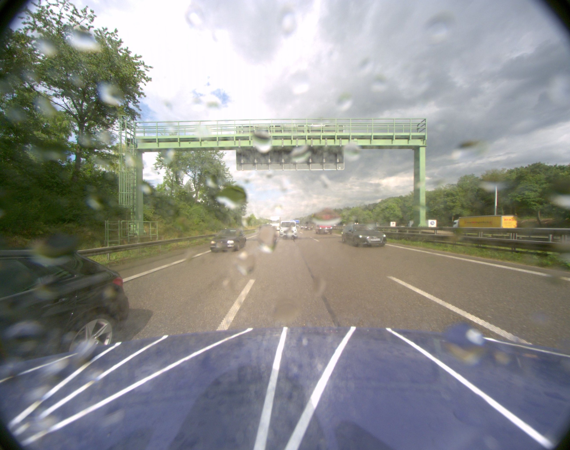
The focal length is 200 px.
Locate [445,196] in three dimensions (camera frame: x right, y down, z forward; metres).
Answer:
(56.01, -10.64, 70.48)

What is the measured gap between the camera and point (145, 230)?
15.6 m

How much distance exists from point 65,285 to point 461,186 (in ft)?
348

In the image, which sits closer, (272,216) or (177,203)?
(177,203)

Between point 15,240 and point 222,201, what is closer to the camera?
point 15,240

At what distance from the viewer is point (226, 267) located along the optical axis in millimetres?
8176

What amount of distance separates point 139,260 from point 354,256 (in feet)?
37.6

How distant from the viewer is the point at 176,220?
22916 millimetres

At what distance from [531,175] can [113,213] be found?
267 feet

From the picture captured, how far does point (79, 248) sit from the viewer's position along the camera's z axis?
36.5 ft

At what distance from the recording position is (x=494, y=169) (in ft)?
197

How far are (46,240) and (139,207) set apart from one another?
495 centimetres

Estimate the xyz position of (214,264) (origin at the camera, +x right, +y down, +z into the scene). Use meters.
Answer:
(-3.20, 1.64, 8.89)

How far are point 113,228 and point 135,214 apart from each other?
2.26 m

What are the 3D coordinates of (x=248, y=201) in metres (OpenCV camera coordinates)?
(-10.97, -7.56, 58.42)

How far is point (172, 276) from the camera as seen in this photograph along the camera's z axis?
23.1 feet

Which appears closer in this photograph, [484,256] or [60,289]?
[60,289]

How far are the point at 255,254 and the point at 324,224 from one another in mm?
21380

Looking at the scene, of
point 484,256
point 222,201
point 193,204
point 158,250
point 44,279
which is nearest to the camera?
point 44,279

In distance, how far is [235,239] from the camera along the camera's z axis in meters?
12.5

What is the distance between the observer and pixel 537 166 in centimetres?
4941

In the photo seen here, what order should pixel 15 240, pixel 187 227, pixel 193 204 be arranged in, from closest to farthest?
1. pixel 15 240
2. pixel 187 227
3. pixel 193 204

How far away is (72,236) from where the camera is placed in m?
11.4
